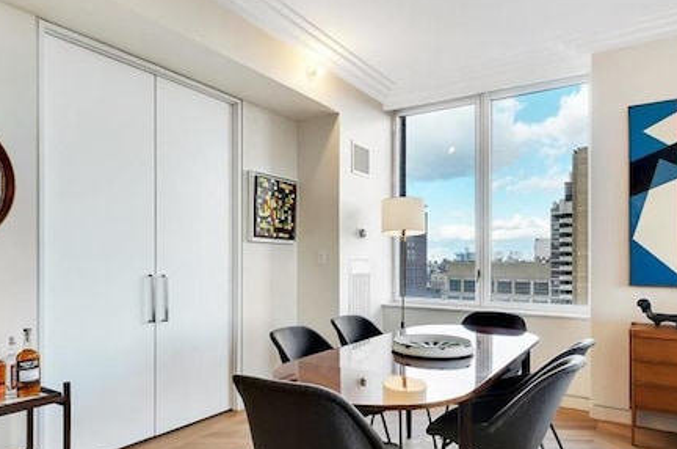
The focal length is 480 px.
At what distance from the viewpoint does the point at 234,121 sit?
3828 millimetres

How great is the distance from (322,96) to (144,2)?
5.33 feet

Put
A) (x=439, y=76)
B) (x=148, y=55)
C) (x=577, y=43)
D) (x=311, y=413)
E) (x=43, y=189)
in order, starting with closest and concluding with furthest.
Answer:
(x=311, y=413), (x=43, y=189), (x=148, y=55), (x=577, y=43), (x=439, y=76)

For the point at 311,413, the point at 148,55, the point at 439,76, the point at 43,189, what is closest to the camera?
the point at 311,413

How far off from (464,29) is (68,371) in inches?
134

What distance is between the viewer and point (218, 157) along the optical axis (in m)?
3.71

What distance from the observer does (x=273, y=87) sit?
3610 millimetres

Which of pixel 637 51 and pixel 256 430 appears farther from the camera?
pixel 637 51

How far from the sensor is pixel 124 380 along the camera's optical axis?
2.94 metres

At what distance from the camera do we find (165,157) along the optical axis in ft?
10.8

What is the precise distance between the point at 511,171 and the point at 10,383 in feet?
13.0

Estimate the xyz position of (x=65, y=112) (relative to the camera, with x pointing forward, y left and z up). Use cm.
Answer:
(271, 152, 62)

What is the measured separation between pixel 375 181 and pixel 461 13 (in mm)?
1718

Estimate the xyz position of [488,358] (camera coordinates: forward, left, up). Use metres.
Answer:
(2.24, -0.70, -0.63)

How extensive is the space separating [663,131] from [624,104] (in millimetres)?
333

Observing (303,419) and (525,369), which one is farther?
(525,369)

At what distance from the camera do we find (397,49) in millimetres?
3913

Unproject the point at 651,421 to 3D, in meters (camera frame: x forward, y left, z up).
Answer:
(3.33, -2.19, -1.39)

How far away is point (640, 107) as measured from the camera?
3.52 meters

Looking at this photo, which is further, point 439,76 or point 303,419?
point 439,76

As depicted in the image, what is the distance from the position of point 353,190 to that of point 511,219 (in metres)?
1.43

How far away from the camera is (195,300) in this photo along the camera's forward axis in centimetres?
345

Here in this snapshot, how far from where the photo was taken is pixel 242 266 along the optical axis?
12.4ft
